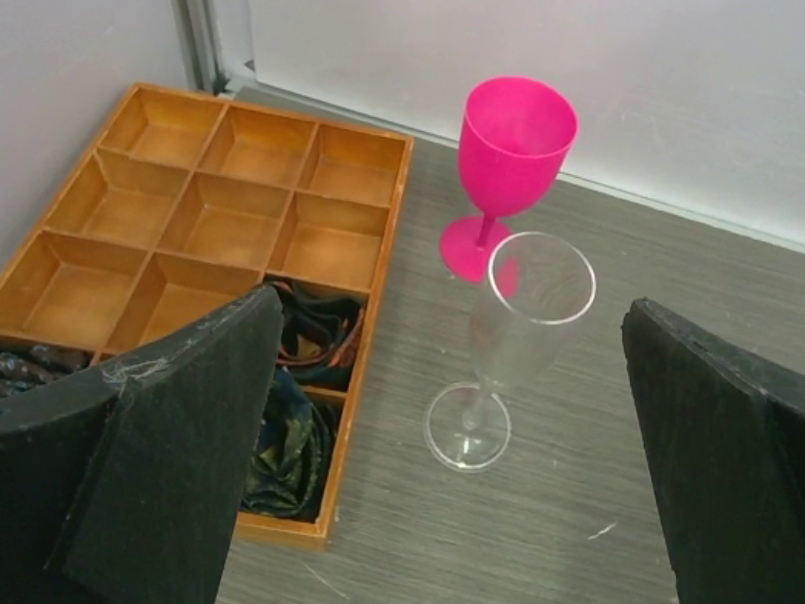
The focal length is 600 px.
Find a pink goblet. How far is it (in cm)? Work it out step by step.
Pixel: (518, 123)
Edges: (458, 158), (539, 199)
Span in the image = sqrt((539 - 458)**2 + (199 - 158)**2) = 91 px
Actual span ~ 6.7 cm
Distance from the camera = focal length * actual span / span in the image = 600 * 6.7 / 91 = 44.2 cm
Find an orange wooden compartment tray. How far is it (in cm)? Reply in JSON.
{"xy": [202, 195], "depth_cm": 52.0}
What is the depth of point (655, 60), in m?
0.532
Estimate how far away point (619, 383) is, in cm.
49.9
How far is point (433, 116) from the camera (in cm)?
63.7
